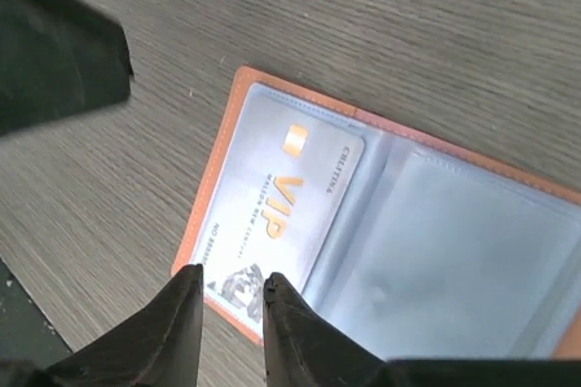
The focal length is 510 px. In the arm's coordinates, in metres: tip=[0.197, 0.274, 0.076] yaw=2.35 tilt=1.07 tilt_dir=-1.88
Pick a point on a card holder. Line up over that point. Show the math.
Card holder: pixel (449, 253)
Where the gripper would land: (323, 270)
Gap right in the image ≈ 0.045 m
Gap up in the image ≈ 0.009 m
Image right, in the arm's axes = (cos(yaw), sin(yaw)) = (cos(2.35), sin(2.35)) = (-0.703, 0.711)
Image up, in the arm's axes = (-sin(yaw), cos(yaw)) = (-0.711, -0.703)
Move = gap right × image right + gap up × image up = 0.045 × (-0.703, 0.711) + 0.009 × (-0.711, -0.703) = (-0.038, 0.026) m
Target = tip + move = (0.197, 0.274) + (-0.038, 0.026) = (0.159, 0.300) m
Length of the move = √((-0.038)² + 0.026²) = 0.046 m
Lined up already (within 0.02 m)? 0.046 ≥ 0.02, so no
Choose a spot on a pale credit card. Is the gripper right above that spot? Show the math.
Pale credit card: pixel (291, 161)
Where the gripper would land: (323, 270)
Gap right in the image ≈ -0.013 m
Gap up in the image ≈ 0.042 m
Image right, in the arm's axes = (cos(yaw), sin(yaw)) = (cos(2.35), sin(2.35)) = (-0.703, 0.711)
Image up, in the arm's axes = (-sin(yaw), cos(yaw)) = (-0.711, -0.703)
Move = gap right × image right + gap up × image up = -0.013 × (-0.703, 0.711) + 0.042 × (-0.711, -0.703) = (-0.021, -0.039) m
Target = tip + move = (0.197, 0.274) + (-0.021, -0.039) = (0.176, 0.235) m
Length of the move = √((-0.021)² + (-0.039)²) = 0.044 m
Lined up (within 0.02 m)? 0.044 ≥ 0.02, so no
